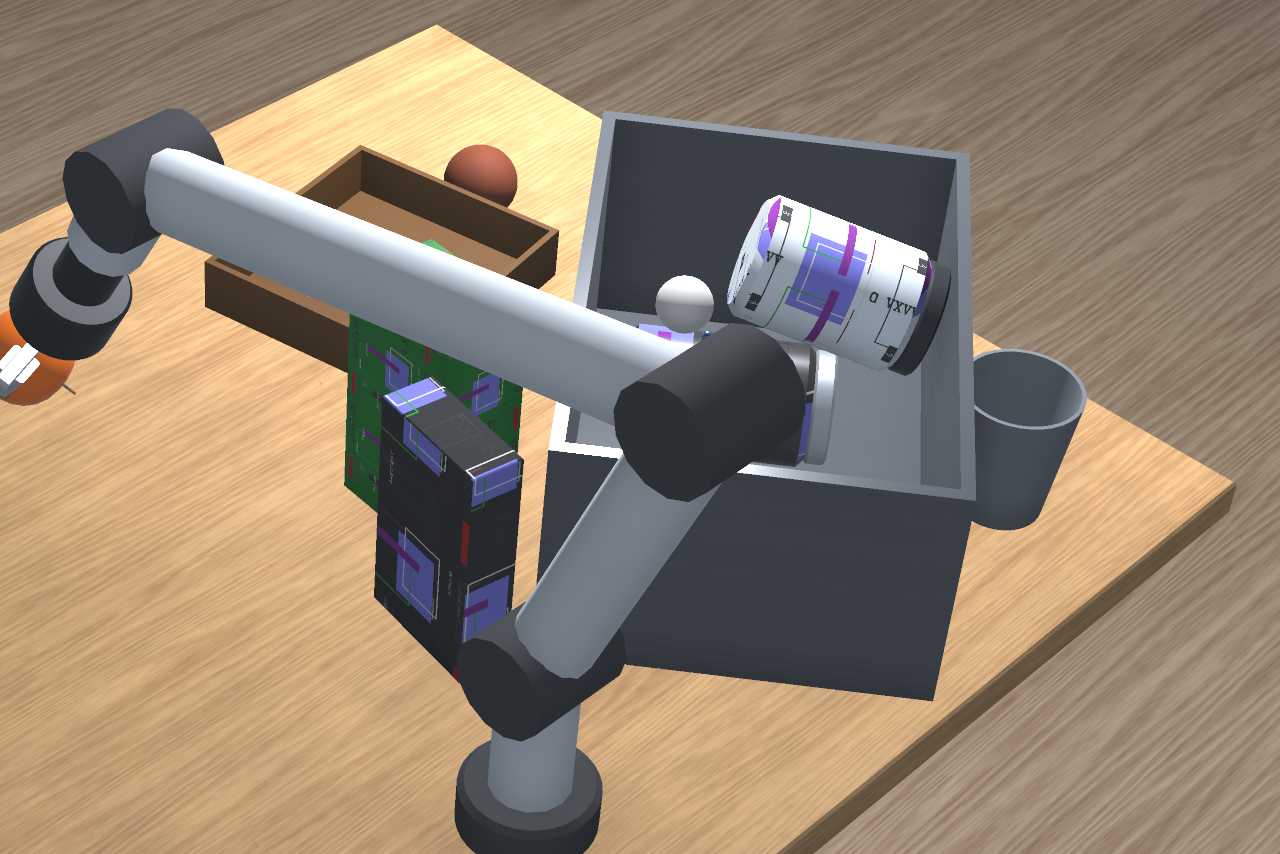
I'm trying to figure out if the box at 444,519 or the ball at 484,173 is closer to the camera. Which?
Of the ball at 484,173 and the box at 444,519, the one nearer the lens is the box.
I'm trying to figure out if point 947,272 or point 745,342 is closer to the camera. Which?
Of point 745,342 and point 947,272, the one nearer the lens is point 745,342.
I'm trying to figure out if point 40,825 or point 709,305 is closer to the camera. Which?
Of point 709,305 and point 40,825, the one nearer the lens is point 40,825.
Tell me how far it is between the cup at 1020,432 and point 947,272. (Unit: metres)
Point 947,272 lies at a distance from the cup at 1020,432 of about 0.13 m.
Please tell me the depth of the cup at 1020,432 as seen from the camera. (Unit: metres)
Relative to the camera, the cup at 1020,432 sits at a depth of 1.91 m.
